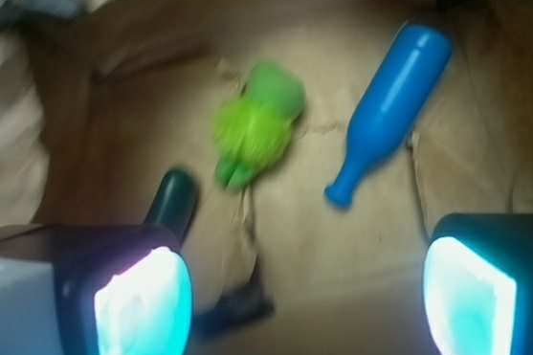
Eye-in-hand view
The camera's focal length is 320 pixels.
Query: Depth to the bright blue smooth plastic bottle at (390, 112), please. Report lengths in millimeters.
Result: 175 mm
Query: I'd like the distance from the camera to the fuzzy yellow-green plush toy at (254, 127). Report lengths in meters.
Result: 0.172 m
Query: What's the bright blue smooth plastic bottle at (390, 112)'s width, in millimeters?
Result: 33 mm
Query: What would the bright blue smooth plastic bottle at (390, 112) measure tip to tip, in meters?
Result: 0.115 m
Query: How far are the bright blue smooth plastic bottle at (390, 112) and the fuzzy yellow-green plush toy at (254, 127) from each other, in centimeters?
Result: 7.6 cm
